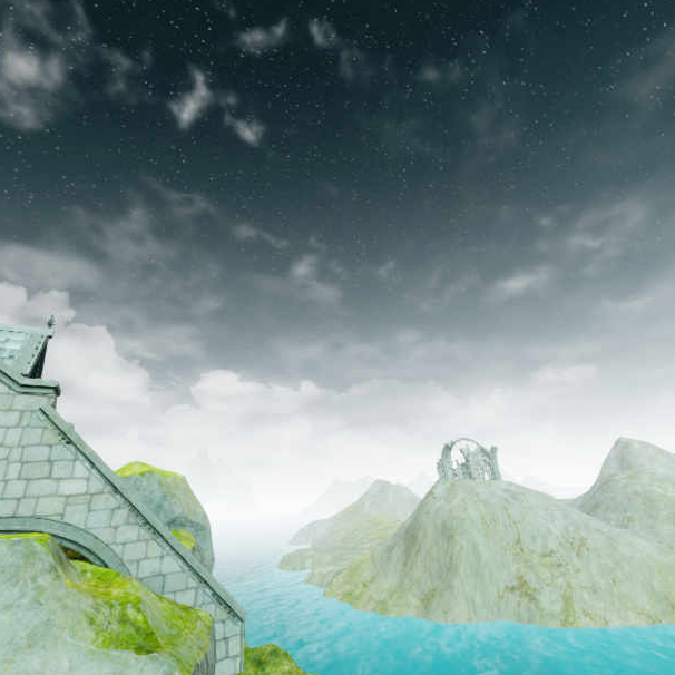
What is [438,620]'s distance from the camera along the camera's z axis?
24.2m

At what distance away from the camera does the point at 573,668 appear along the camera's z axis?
19.2 metres

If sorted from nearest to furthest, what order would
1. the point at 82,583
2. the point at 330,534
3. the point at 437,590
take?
the point at 82,583 → the point at 437,590 → the point at 330,534

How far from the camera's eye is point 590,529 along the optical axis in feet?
84.1

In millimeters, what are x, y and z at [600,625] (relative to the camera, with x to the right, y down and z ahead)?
(15507, 16936, 20869)

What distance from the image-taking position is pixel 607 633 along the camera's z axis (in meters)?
20.4

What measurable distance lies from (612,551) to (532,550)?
15.9 feet

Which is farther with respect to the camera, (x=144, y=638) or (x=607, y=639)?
(x=607, y=639)

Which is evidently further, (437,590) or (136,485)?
(437,590)

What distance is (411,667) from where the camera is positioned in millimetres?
22096

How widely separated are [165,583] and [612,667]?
23975 mm

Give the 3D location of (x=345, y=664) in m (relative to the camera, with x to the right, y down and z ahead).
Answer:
(0.61, 22.14, 24.36)

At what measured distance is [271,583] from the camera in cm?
4996

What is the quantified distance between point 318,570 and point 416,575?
673 inches

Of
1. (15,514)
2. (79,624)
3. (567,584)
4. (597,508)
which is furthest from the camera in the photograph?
(597,508)

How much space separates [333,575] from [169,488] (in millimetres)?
31335

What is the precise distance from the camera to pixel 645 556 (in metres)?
23.4

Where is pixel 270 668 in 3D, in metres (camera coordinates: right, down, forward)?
(-1.64, 8.14, 8.87)

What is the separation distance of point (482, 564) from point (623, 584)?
8.31m

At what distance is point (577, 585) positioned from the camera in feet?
75.9

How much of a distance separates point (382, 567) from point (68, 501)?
3100 cm

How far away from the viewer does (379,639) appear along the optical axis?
966 inches

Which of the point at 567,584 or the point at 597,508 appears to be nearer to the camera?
the point at 567,584
